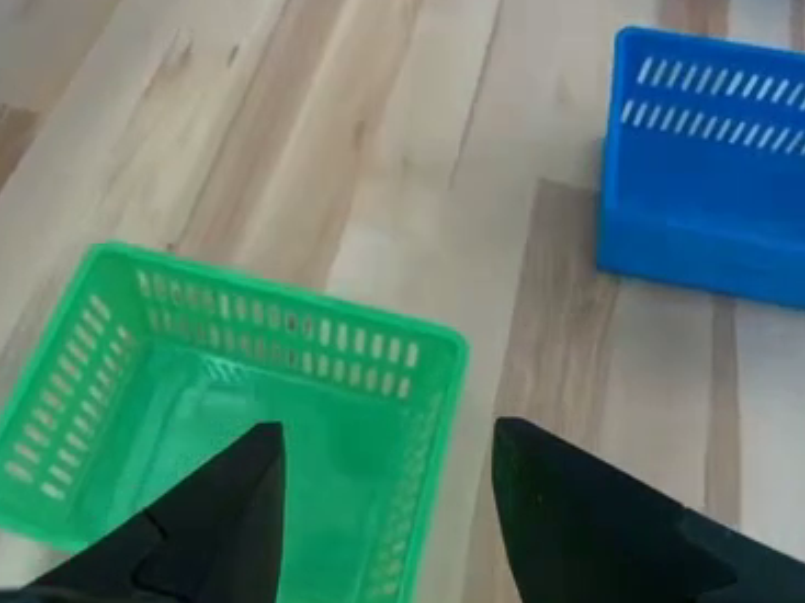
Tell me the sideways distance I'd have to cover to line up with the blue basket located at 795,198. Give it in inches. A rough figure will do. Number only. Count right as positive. 9
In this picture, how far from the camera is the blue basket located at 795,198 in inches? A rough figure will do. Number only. 14
